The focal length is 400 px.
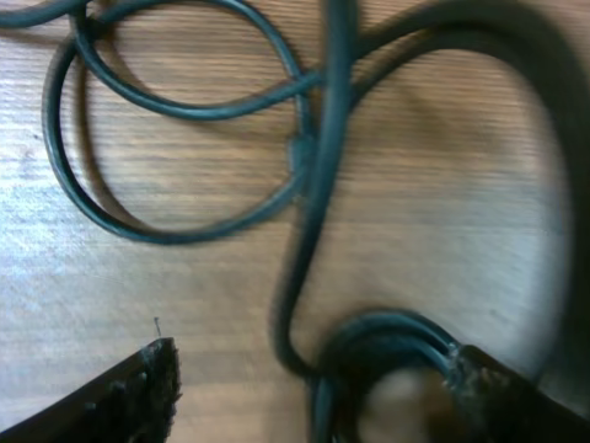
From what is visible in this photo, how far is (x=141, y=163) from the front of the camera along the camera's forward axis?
6.26 inches

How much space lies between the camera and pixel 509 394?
0.070 metres

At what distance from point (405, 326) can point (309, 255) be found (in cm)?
5.1

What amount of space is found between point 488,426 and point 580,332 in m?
0.133

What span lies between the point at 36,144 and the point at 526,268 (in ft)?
0.684

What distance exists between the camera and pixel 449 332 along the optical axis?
168mm

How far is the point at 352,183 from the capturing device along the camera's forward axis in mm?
166

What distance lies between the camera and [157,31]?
0.526ft

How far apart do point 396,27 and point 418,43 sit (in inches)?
0.47

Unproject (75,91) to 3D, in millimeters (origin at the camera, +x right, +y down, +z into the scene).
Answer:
(-84, -50, 157)

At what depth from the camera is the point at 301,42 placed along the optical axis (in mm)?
165

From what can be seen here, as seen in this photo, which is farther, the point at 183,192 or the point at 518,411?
the point at 183,192

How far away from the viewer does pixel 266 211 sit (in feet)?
0.534

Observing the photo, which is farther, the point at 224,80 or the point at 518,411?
the point at 224,80

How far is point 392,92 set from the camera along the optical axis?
0.168 meters

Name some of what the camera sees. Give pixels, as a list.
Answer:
- cables (305, 150)

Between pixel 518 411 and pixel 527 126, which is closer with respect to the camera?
pixel 518 411

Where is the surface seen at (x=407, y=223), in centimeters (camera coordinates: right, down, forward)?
(4.8, 0.1, 16.8)
